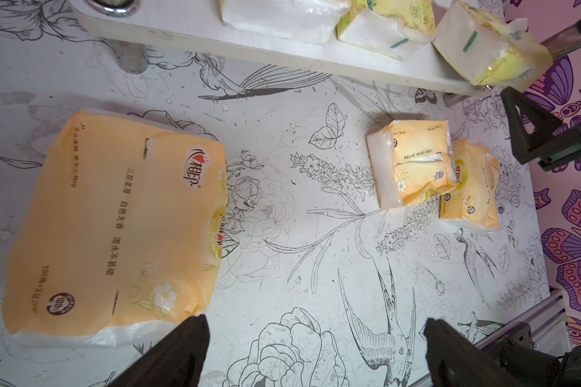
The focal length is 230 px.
Please report the distance between the fingertips and the pale yellow tissue pack at column 115, row 254. Give it in mm. Leave out the unit. 133
